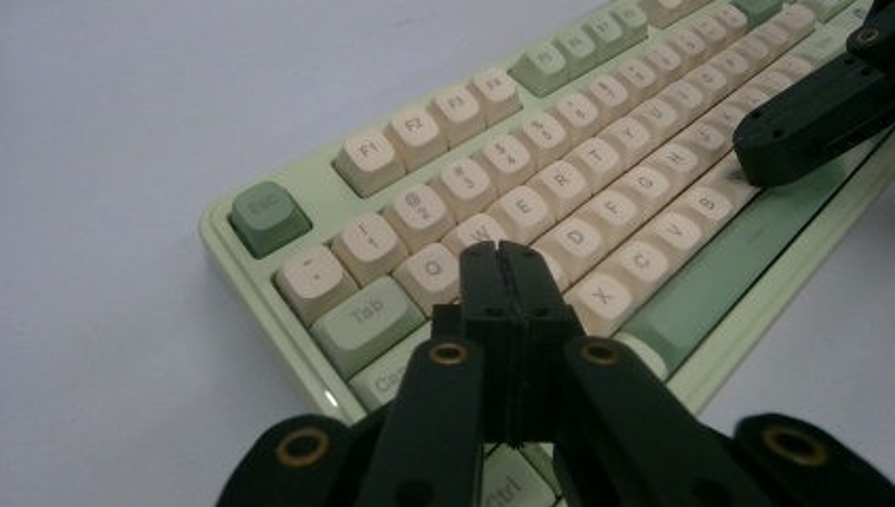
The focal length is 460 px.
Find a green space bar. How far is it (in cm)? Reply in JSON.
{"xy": [684, 309], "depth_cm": 13.5}
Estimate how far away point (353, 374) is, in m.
0.123
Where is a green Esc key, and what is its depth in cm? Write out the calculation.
Position in the image: (269, 220)
Edge pixels: (237, 233), (292, 201)
Size in the image = √((292 - 237)² + (233 - 201)²) = 64 px
Physical size ≈ 1.9 cm
Depth = focal length · physical size / size in the image = 460 · 1.9 / 64 = 13.7 cm
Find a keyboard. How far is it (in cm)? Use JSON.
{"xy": [560, 153], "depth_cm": 16.7}
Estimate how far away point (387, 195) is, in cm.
15.2
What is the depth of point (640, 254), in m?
0.143
